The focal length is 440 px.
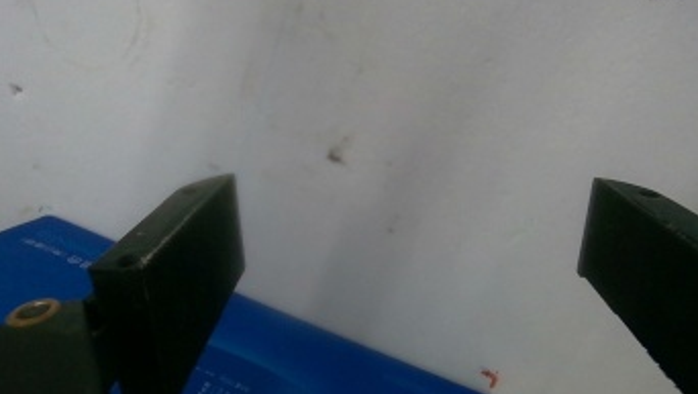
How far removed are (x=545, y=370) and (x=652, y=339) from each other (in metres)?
0.15

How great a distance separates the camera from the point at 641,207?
0.271 feet

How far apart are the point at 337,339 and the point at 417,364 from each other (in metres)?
0.04

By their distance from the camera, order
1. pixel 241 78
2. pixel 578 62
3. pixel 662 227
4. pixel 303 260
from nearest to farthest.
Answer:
pixel 662 227
pixel 578 62
pixel 241 78
pixel 303 260

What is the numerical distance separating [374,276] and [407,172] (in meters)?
0.05

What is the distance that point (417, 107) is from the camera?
18.9 centimetres

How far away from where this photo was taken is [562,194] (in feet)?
0.63

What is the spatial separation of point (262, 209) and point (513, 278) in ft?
0.40

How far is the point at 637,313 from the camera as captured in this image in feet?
0.28

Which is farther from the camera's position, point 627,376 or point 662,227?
point 627,376

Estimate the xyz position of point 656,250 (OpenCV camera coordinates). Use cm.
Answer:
(5.6, 1.0, 7.9)

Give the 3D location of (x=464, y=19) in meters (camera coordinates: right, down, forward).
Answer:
(0.047, -0.072, 0.177)

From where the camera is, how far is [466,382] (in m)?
0.22

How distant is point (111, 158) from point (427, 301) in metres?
0.17

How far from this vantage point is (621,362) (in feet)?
0.69

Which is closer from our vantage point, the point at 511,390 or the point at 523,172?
the point at 523,172

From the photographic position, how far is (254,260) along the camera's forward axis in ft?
0.72

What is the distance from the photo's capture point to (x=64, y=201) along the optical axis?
22.6 centimetres

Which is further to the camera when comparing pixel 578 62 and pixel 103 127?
pixel 103 127

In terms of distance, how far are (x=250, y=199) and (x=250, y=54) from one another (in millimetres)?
66

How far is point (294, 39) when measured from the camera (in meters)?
0.19

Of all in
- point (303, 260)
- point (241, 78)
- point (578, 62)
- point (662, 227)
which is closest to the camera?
point (662, 227)

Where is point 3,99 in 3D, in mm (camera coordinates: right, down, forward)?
(-165, -47, 215)
